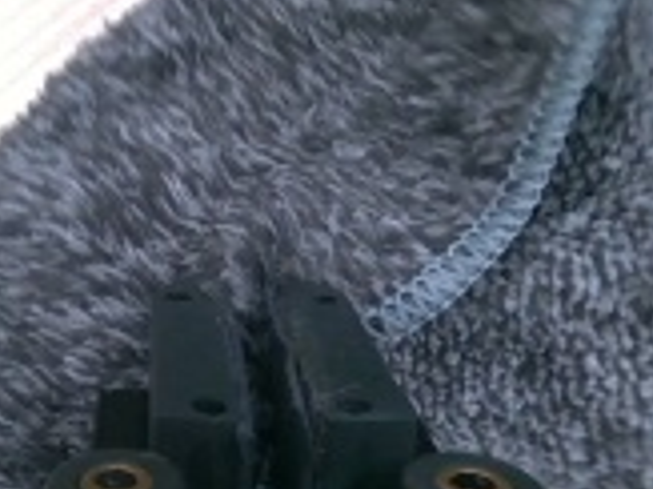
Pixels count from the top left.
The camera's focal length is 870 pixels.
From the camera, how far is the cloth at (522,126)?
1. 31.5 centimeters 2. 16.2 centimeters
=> 2.
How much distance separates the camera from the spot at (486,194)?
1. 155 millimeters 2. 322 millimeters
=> 1.
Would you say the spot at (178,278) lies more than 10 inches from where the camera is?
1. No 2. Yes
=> 1.
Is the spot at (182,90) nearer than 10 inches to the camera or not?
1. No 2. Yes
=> 2.
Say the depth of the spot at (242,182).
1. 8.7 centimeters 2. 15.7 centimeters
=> 2.
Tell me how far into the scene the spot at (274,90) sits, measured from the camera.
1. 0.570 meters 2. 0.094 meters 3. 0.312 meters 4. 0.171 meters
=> 4.
